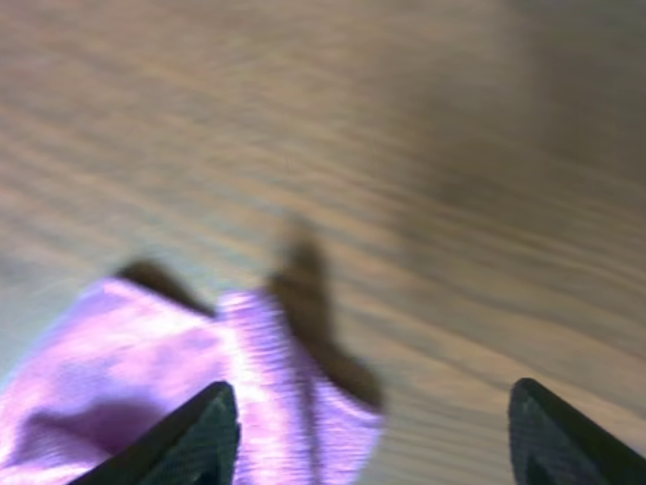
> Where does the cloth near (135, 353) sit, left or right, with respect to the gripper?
left
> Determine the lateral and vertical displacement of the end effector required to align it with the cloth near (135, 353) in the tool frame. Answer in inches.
3.9 to the left / 1.9 down
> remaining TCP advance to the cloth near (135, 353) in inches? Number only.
3.3
